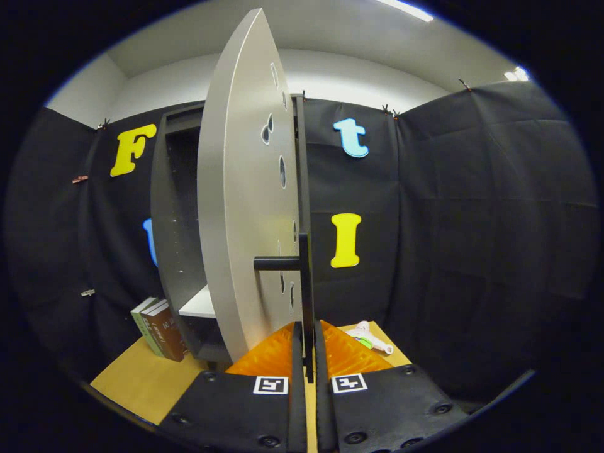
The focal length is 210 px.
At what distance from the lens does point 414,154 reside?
2.606ft

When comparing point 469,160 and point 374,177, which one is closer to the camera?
point 469,160

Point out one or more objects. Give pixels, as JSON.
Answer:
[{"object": "cabinet door handle", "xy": [306, 302]}, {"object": "wooden table", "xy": [142, 377]}]

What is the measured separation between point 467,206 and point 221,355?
1023 millimetres

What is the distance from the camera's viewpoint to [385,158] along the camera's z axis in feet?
2.852

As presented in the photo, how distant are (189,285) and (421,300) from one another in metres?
0.949

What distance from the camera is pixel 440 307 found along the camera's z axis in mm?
677

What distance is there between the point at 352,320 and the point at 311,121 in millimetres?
1097

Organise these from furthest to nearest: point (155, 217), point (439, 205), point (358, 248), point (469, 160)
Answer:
point (358, 248)
point (439, 205)
point (469, 160)
point (155, 217)

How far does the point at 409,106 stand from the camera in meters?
0.906

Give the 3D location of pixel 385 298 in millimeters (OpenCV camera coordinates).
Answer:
(417, 410, 915)

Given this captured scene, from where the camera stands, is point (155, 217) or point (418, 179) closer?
point (155, 217)

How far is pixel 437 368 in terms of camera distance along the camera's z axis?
1.908 feet

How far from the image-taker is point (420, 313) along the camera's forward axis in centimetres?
77.1

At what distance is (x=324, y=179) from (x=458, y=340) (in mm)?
1000

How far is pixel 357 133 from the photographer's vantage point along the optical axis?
32.93 inches

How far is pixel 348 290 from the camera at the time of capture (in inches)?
34.99

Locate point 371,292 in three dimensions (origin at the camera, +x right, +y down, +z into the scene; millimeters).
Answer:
(334, 363, 904)
